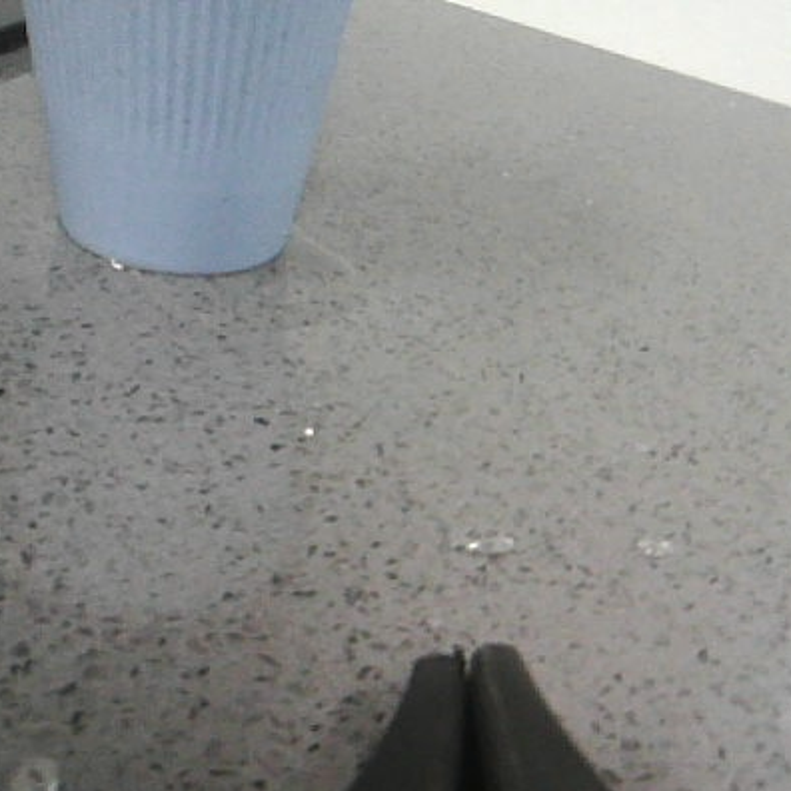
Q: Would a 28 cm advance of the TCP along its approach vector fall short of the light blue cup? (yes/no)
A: No.
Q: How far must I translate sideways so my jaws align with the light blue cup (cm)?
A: Left by 5.9 cm.
